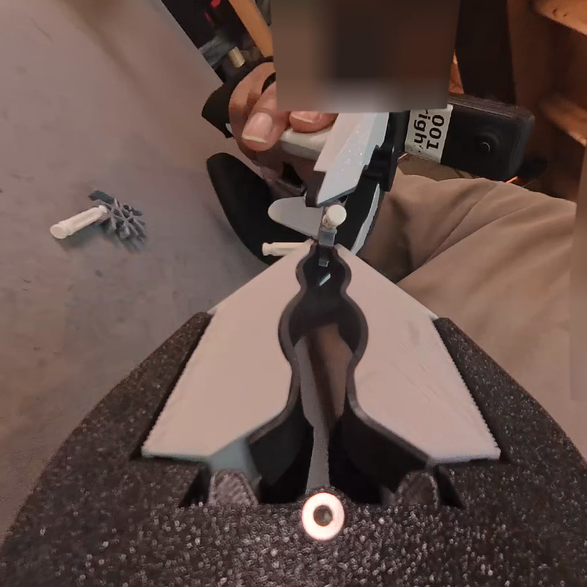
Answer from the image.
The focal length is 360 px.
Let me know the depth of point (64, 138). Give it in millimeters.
199 millimeters
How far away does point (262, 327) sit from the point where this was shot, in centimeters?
9.4 centimeters
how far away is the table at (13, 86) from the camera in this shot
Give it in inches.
7.3 inches
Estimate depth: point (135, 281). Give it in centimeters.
19.0 centimeters
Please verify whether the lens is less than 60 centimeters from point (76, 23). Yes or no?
yes
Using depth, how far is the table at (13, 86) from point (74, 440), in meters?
0.194 meters
